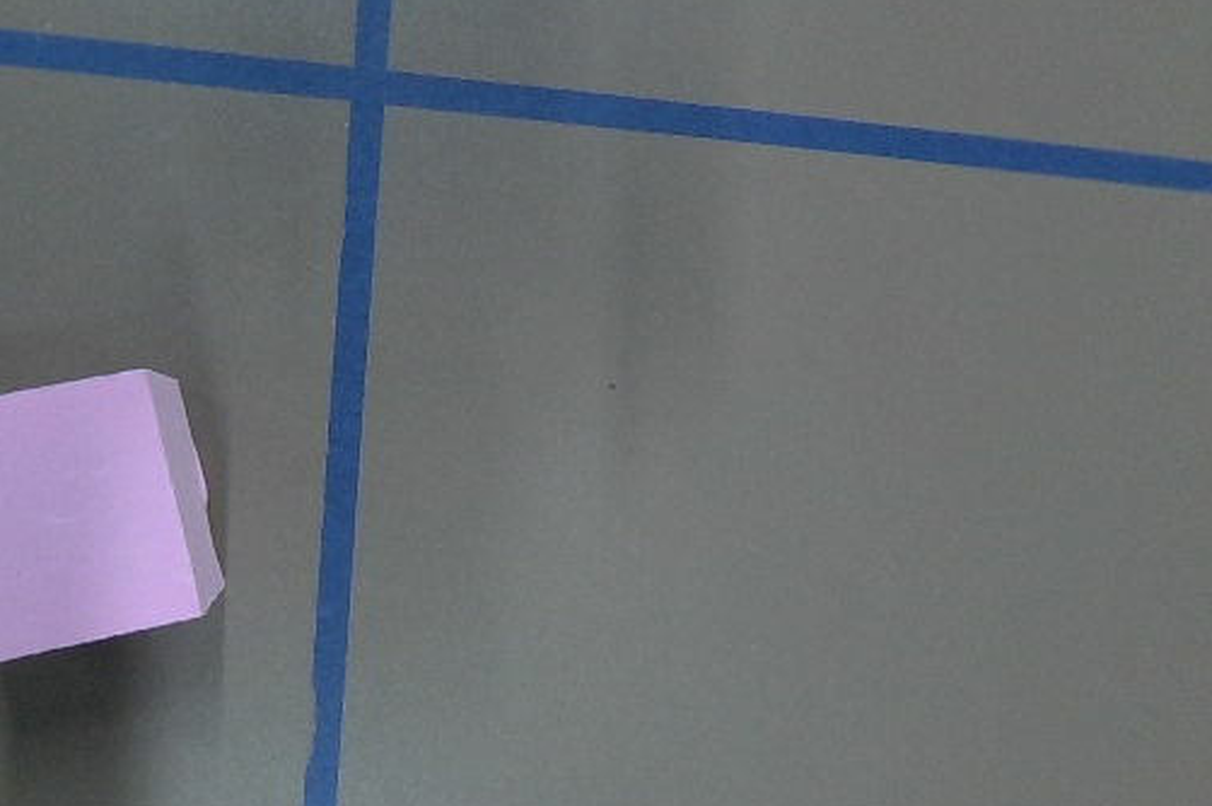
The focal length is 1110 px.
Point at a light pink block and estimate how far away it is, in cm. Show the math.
Location: (61, 495)
Endpoints: (36, 389), (92, 641)
Size in the image = sqrt((92 - 36)**2 + (641 - 389)**2) = 258 px
True size ~ 5.9 cm
Distance = focal length * true size / size in the image = 1110 * 5.9 / 258 = 25.4 cm
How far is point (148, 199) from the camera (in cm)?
31.8
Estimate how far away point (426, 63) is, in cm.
32.2
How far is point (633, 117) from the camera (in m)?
0.33
